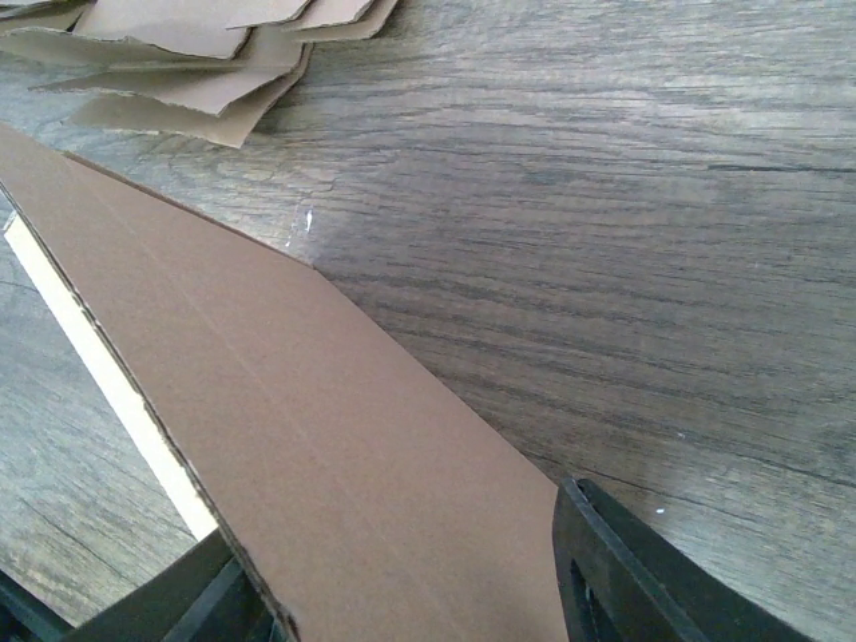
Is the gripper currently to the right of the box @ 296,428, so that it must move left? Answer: yes
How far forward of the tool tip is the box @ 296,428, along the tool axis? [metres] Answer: 0.010 m
